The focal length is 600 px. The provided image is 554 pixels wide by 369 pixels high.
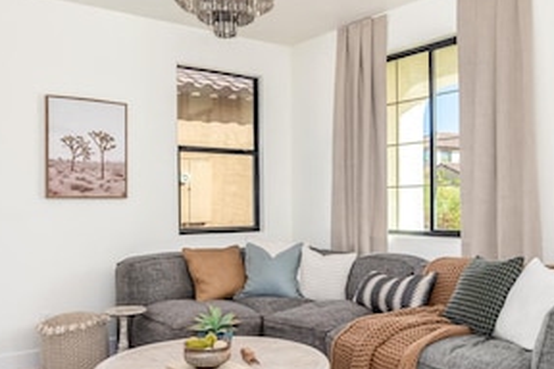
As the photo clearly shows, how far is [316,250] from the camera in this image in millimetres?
4590

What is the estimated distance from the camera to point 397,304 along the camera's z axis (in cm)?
352

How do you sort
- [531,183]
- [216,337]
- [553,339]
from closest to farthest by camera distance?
1. [553,339]
2. [216,337]
3. [531,183]

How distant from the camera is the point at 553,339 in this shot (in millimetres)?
2210

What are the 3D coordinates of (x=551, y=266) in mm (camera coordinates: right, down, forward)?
(1554, 464, 3314)

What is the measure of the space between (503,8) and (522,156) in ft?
2.99

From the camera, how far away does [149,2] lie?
438cm

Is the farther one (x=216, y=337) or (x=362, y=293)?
(x=362, y=293)

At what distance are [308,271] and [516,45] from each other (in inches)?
80.2

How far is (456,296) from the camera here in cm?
311

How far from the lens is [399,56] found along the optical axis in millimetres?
4558

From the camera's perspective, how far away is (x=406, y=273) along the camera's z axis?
3807 millimetres

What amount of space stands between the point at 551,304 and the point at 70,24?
11.9 feet

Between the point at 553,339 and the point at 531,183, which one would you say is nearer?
the point at 553,339

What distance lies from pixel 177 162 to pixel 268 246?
1023 mm

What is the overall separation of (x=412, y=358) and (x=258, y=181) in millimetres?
2862

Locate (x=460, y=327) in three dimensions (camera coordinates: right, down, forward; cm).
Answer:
(92, 72, 294)

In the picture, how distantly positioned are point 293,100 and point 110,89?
1685mm

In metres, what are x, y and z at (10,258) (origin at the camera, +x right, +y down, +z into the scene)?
(-1.77, 0.50, 4.12)

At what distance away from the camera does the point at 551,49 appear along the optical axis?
3446mm

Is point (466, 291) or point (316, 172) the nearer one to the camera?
point (466, 291)

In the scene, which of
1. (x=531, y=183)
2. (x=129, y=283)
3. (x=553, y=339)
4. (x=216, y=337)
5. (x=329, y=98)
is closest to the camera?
(x=553, y=339)

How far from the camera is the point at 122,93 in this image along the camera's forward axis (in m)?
4.60
